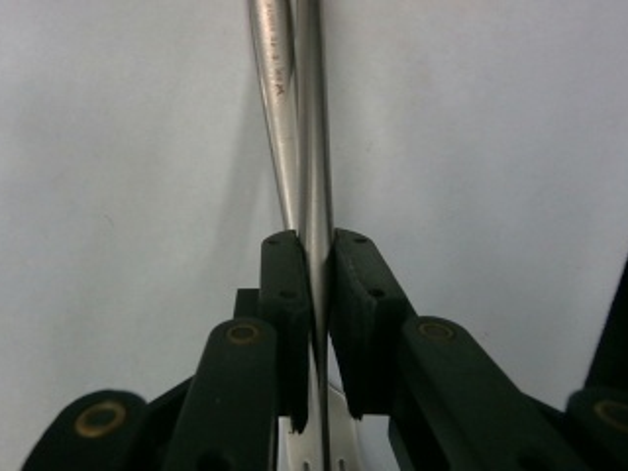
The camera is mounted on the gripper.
Q: Where along the depth axis is point (579, 83), counting from the camera? Use cm. No need to be exact.
A: 14 cm
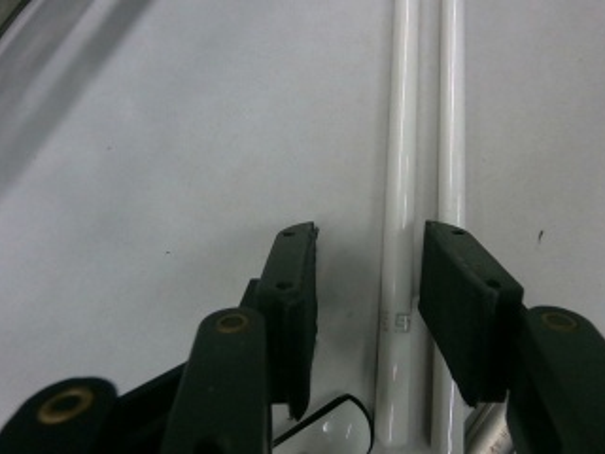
Q: Where along the depth axis is point (106, 67), counting from the camera? Use cm. No need to be exact.
A: 11 cm
